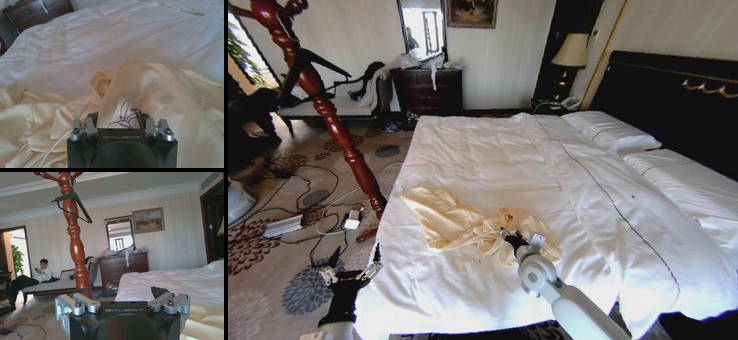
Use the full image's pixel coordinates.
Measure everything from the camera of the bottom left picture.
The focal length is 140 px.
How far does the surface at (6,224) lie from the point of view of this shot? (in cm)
411.4 cm
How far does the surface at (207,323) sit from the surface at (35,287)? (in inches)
143.0 in
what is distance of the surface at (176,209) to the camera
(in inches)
142.3 in
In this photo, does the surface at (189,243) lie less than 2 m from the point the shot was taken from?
no
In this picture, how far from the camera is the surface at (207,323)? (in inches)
17.4 in
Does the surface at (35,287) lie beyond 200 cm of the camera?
yes
